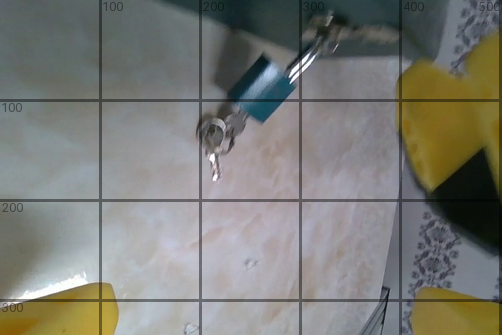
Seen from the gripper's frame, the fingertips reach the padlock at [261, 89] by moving 0.1 inches to the left, 1.8 inches up and 3.0 inches forward.
